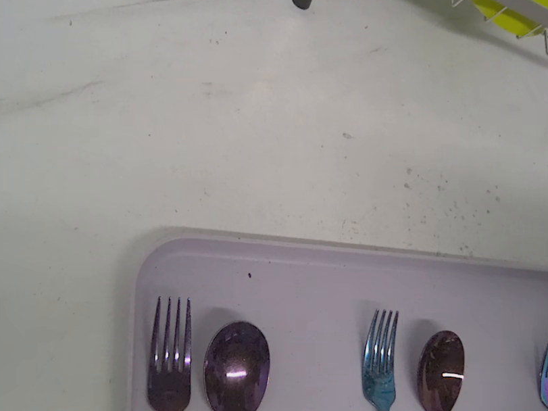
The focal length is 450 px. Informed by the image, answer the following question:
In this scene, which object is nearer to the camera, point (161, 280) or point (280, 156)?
point (161, 280)

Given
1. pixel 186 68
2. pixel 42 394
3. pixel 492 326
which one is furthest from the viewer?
pixel 492 326

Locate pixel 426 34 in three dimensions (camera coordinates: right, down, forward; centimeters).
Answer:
(13.5, -14.0, 45.1)

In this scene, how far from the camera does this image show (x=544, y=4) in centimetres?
39.8

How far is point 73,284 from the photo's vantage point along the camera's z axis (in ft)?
0.783

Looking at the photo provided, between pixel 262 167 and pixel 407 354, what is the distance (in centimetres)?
15.5

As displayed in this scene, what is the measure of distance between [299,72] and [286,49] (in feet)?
0.068

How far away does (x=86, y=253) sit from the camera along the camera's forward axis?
9.76 inches

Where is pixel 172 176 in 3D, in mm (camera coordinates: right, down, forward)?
(-66, -16, 289)

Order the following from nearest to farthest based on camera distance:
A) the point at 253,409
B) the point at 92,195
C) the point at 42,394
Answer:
the point at 42,394 → the point at 253,409 → the point at 92,195

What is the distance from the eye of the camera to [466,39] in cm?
47.4

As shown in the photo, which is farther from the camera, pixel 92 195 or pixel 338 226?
pixel 338 226

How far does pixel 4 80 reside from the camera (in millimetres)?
267

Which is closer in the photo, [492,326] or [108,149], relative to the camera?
[108,149]

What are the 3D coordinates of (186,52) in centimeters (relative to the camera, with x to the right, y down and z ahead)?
(-6.3, -9.8, 33.1)

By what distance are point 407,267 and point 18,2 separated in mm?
310

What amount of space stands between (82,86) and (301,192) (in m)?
0.158

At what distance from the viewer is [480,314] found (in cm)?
35.2

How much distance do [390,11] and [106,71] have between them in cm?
26.5

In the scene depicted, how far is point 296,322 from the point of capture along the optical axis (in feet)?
0.935

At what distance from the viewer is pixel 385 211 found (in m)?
0.353

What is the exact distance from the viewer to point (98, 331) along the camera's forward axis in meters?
0.235

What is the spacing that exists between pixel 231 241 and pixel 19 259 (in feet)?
0.403
